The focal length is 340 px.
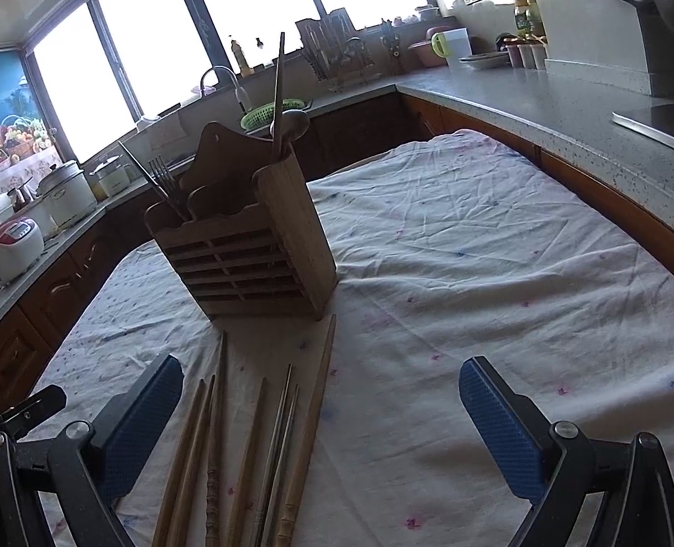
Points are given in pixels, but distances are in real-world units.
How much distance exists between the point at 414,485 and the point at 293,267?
18.5 centimetres

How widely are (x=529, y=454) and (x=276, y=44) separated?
228.4 cm

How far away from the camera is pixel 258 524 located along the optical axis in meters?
0.160

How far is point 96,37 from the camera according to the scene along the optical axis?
156.6 centimetres

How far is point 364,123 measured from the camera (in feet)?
4.368

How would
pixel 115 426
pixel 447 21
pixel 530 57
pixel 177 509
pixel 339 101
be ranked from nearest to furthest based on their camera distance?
1. pixel 115 426
2. pixel 177 509
3. pixel 530 57
4. pixel 339 101
5. pixel 447 21

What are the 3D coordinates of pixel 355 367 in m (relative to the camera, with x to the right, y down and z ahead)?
(0.014, 0.069, 0.247)

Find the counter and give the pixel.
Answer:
[506,94]

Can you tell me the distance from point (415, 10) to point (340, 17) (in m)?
0.601

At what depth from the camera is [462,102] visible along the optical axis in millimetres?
602

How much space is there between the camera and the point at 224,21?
167.5 cm

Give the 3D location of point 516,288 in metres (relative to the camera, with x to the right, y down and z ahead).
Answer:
(0.143, 0.013, 0.247)

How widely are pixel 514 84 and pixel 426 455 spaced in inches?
31.21

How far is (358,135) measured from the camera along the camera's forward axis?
1361mm

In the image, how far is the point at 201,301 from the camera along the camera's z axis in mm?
347

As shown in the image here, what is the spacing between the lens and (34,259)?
105.4 cm

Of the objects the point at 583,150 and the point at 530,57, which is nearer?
the point at 583,150

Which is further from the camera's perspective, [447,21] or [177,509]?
[447,21]

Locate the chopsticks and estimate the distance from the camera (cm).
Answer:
(250,461), 20.2 cm
